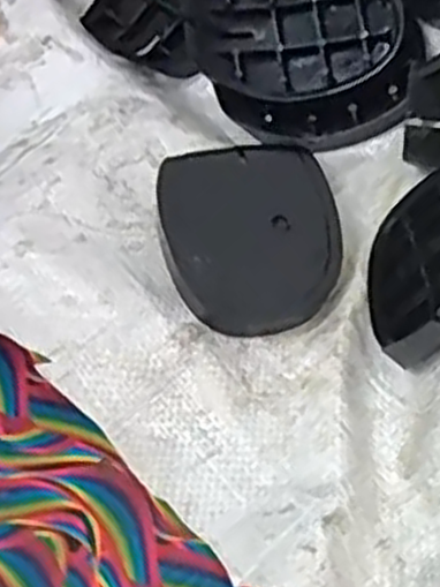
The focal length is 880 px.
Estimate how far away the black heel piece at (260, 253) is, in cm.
43.3
